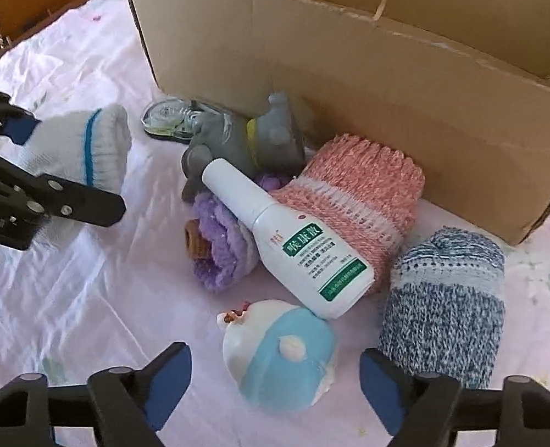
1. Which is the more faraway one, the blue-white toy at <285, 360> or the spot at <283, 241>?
the spot at <283, 241>
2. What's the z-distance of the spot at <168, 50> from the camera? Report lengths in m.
0.260 m
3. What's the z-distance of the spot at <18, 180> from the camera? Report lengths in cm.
14.1 cm
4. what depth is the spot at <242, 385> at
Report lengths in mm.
148 mm
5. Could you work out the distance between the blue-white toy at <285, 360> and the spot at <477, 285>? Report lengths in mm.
88 mm
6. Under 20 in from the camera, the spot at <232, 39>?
yes
